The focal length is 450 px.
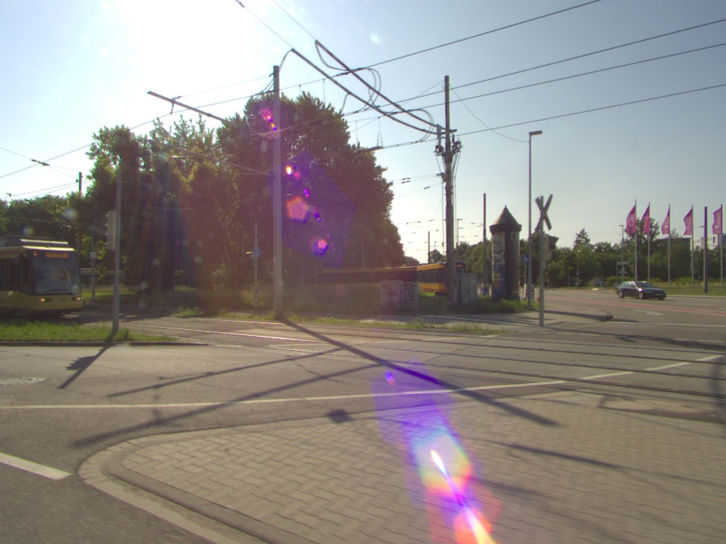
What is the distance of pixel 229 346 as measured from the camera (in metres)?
10.9

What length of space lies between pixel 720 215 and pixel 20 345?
82.7m

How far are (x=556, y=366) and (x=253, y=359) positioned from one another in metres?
5.89

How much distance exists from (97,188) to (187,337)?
99.0 feet

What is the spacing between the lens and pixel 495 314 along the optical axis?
20611mm

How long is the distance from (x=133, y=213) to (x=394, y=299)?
86.6ft

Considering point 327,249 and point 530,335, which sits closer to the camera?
point 530,335

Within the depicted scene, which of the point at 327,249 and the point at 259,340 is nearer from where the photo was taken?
the point at 259,340

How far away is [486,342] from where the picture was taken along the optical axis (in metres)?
12.0

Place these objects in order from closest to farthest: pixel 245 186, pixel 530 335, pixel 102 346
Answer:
pixel 102 346
pixel 530 335
pixel 245 186

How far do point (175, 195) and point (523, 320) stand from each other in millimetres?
29678

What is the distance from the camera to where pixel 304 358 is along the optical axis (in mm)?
9240

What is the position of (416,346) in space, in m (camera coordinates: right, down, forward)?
(1.32, 1.78, 11.17)

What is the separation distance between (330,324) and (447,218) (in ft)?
27.3

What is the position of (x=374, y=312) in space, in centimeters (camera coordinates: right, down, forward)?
(51, 176, 2049)

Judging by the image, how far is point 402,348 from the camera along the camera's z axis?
1085 centimetres

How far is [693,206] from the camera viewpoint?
67350mm

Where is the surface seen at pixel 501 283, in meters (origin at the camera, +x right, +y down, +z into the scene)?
(7.54, 0.61, 24.75)

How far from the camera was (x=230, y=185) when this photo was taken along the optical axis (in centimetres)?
3709

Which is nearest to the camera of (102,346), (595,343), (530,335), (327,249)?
(102,346)

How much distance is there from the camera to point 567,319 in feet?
62.6

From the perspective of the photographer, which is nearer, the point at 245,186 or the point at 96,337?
the point at 96,337

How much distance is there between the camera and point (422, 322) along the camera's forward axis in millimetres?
15676
